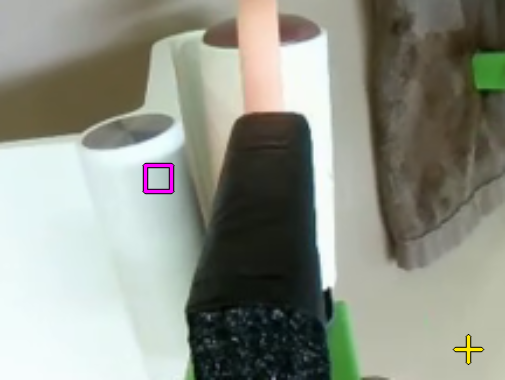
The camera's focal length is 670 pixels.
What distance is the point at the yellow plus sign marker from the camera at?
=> 45.9 centimetres
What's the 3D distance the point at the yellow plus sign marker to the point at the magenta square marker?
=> 37.3 centimetres
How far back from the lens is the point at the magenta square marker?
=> 15.2 centimetres
